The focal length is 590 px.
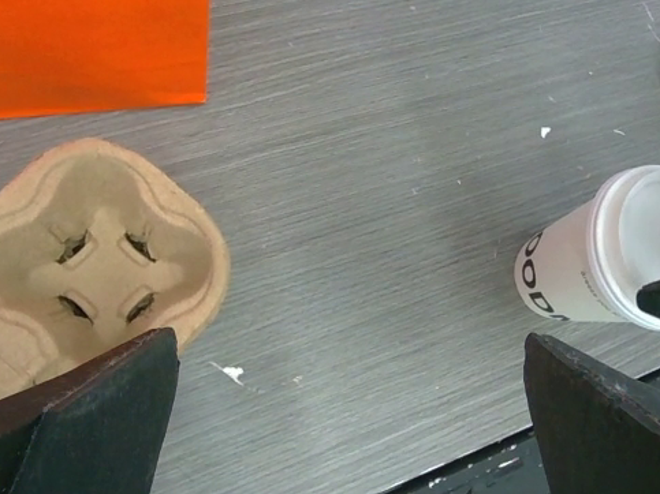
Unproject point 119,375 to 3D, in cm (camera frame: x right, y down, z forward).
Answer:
(-4.0, 2.5, 11.4)

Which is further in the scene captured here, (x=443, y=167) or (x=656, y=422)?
(x=443, y=167)

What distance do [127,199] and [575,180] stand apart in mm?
310

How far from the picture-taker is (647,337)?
416 millimetres

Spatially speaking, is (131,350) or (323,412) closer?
(131,350)

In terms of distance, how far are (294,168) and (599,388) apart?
30.2 cm

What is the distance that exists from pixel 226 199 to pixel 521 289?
204 millimetres

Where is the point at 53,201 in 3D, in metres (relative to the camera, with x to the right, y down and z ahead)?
(-0.127, -0.021, 0.280)

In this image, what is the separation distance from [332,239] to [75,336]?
162 mm

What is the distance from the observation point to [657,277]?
0.29 meters

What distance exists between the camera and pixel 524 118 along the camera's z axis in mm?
429

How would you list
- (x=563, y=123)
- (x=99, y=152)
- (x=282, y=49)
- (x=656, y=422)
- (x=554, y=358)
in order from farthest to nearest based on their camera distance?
(x=563, y=123) → (x=282, y=49) → (x=99, y=152) → (x=554, y=358) → (x=656, y=422)

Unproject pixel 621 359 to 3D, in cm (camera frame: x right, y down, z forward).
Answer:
(20.9, 8.1, 40.8)

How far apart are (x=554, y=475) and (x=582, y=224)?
208 millimetres

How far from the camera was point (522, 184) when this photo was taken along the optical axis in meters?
0.42

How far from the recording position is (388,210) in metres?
0.39

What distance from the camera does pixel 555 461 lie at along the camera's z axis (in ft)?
0.40

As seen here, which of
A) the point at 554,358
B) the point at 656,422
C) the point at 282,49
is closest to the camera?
the point at 656,422

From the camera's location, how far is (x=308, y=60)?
1.319 ft

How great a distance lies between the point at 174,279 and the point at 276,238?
80 millimetres

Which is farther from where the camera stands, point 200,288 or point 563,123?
point 563,123

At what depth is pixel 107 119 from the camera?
0.37 meters

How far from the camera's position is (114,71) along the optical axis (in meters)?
0.32
